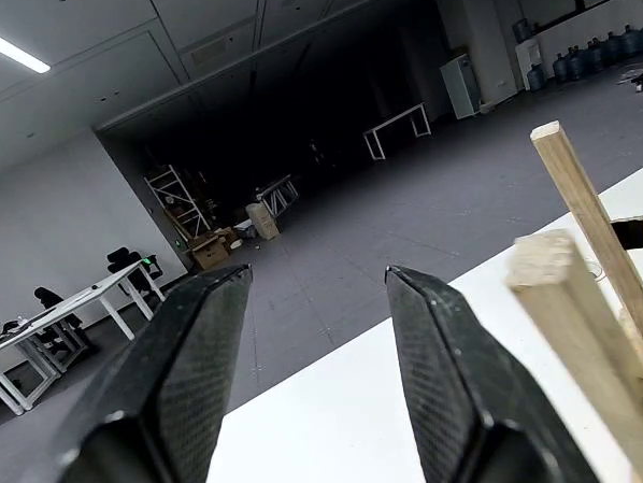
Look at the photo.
the depth at the surface at <403, 367> (m)? Answer in a sentence. As far as I can tell, the surface at <403, 367> is 0.08 m from the camera.
the depth at the surface at <522, 245> (m)? Answer in a sentence. As far as I can tell, the surface at <522, 245> is 0.14 m from the camera.
the depth at the surface at <287, 451> (m)? Answer in a sentence. As far as I can tell, the surface at <287, 451> is 0.39 m from the camera.
the depth at the surface at <288, 411> (m)? Answer in a sentence. As far as I can tell, the surface at <288, 411> is 0.45 m from the camera.
the depth at the stool at <585, 307> (m)? Answer in a sentence. As far as I can tell, the stool at <585, 307> is 0.11 m from the camera.
the depth at the surface at <243, 412> (m)? Answer in a sentence. As far as I can tell, the surface at <243, 412> is 0.49 m from the camera.
Depth-wise, how much farther is the surface at <346, 434> than the surface at <455, 309> (m)? Answer in a sentence. Compared with the surface at <455, 309>, the surface at <346, 434> is farther from the lens by 0.31 m.
